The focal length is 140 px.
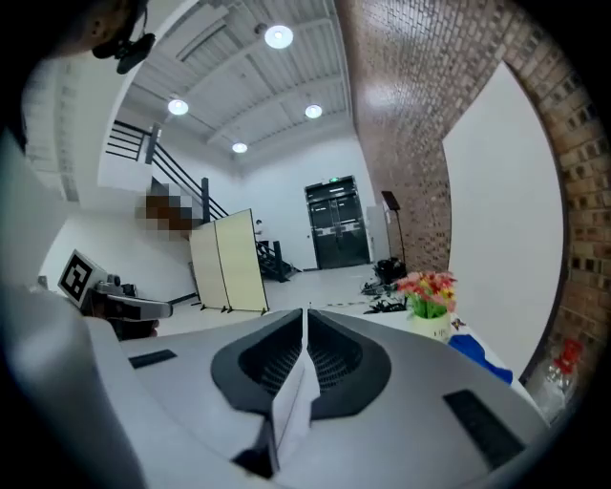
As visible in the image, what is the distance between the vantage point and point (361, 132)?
3.90 metres

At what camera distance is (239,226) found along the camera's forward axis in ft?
7.92

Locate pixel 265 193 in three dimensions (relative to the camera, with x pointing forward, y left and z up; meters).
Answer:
(5.877, 1.707, 2.026)

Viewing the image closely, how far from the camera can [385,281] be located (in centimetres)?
245.7

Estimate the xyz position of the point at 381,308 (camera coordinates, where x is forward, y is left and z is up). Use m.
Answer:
(1.656, -0.992, -0.885)

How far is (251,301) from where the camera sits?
241.1 cm

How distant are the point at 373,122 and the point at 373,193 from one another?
8.211 ft

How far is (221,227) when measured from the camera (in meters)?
2.52

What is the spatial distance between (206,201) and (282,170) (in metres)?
3.42

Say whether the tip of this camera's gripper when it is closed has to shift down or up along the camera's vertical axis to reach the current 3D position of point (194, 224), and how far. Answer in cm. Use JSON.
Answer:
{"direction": "up", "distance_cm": 45.8}

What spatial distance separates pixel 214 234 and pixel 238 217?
0.69m

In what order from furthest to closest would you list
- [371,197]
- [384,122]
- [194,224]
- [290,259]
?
[290,259]
[371,197]
[194,224]
[384,122]

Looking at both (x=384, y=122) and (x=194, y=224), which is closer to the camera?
(x=384, y=122)

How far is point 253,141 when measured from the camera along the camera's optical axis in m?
5.63

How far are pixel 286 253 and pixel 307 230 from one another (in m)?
1.26

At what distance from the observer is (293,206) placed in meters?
5.61

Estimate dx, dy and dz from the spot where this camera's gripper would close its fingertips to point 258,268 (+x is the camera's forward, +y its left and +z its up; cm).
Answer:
(224.0, 79.8, -42.7)

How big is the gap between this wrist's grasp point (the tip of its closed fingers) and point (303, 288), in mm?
3570

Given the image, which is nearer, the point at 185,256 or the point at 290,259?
the point at 185,256

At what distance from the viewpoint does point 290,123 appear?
5.05 meters

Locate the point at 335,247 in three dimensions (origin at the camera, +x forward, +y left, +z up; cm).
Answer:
(529.9, -111.9, -27.1)

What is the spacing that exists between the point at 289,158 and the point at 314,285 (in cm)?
507.9

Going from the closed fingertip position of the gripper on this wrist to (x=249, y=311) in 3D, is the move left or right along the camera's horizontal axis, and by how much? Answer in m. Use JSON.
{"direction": "left", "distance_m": 1.038}

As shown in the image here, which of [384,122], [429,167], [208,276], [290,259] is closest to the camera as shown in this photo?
[429,167]

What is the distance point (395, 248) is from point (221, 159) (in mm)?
7351

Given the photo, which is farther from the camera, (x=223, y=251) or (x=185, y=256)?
(x=185, y=256)

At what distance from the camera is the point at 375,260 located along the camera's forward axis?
3.97 meters
